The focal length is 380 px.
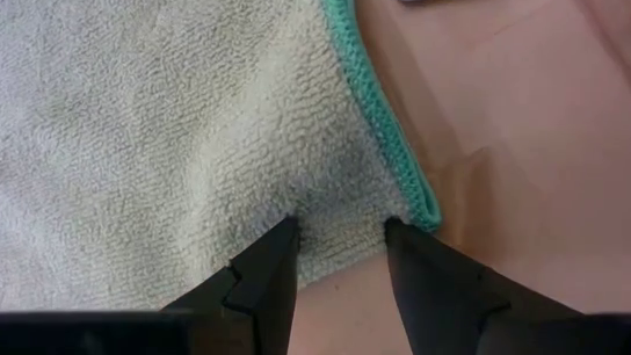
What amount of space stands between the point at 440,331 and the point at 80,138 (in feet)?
0.517

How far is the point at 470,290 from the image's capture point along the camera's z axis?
65mm

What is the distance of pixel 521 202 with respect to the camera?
10.9 centimetres

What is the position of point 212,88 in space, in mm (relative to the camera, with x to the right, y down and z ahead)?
(-38, -33, 137)

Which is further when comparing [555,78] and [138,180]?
[138,180]

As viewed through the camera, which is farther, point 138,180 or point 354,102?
point 138,180

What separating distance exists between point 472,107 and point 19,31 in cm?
19.9

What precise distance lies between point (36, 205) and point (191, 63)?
0.328ft

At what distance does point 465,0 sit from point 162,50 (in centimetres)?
11.0

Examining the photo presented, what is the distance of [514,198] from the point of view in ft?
0.359

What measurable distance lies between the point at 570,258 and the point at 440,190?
0.039m

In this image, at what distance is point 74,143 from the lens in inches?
6.24

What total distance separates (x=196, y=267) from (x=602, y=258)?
0.127m

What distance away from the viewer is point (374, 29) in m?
0.119

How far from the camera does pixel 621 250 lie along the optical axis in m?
0.103

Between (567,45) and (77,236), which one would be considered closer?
(567,45)

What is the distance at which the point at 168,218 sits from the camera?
0.472 feet

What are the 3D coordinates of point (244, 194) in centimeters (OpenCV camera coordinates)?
(-2.3, 0.5, 12.2)

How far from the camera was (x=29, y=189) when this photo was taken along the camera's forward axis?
167 mm

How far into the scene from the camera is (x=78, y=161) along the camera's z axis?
15.8cm

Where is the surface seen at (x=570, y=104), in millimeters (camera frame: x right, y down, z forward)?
(73, -21, 108)
